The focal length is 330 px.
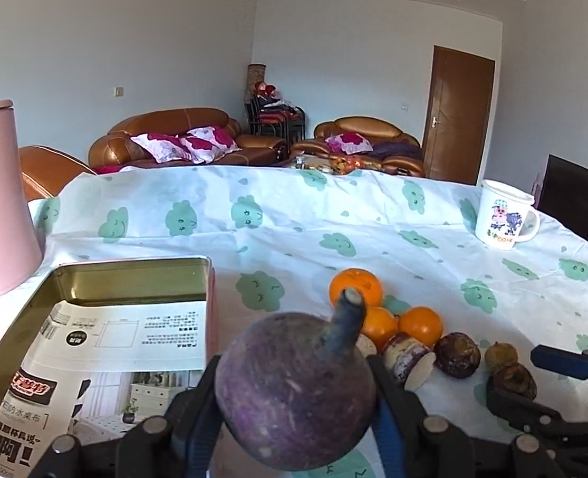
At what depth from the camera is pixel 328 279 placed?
32.4 centimetres

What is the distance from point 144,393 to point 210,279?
95mm

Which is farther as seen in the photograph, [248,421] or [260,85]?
[260,85]

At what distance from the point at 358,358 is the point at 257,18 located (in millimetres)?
5299

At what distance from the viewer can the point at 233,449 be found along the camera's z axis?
14.9 cm

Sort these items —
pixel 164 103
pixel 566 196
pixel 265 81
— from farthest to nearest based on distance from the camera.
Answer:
pixel 265 81 → pixel 164 103 → pixel 566 196

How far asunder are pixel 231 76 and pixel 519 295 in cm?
445.5

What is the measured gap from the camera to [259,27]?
4.12 meters

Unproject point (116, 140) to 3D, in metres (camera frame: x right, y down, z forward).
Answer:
(-1.413, -0.835, 2.242)

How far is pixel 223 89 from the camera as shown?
12.675ft

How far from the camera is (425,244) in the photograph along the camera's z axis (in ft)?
1.41

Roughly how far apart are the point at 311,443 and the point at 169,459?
0.120 feet

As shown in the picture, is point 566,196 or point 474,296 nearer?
point 474,296

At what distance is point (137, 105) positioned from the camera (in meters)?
2.67

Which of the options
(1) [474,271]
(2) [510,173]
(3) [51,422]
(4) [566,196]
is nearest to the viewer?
(3) [51,422]

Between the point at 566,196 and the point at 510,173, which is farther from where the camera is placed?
the point at 510,173

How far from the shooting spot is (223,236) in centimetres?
40.6

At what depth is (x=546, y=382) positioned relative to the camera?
7.54 inches

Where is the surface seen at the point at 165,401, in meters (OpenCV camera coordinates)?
(-0.082, 0.100, 0.173)

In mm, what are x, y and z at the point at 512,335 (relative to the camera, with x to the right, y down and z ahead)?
(214, 87, 251)

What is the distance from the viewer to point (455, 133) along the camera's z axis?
3943 millimetres

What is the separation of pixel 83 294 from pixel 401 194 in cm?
47.9

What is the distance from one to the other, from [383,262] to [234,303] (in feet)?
0.62
